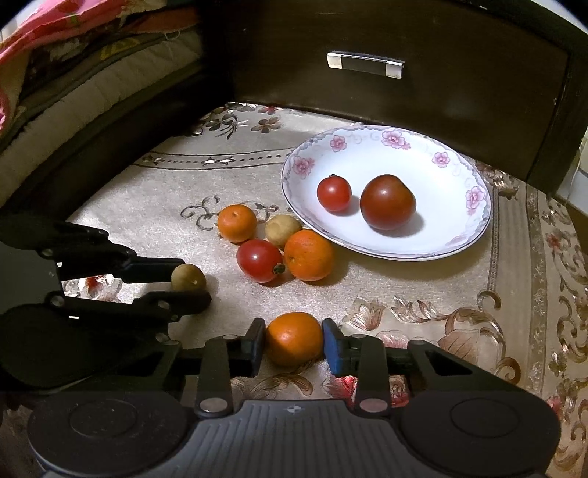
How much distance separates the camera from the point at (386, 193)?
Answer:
17.8 centimeters
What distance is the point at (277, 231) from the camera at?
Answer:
19.5 centimeters
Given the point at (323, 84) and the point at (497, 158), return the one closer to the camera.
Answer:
the point at (497, 158)
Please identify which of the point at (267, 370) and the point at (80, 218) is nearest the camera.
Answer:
the point at (267, 370)
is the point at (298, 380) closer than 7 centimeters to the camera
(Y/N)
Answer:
N
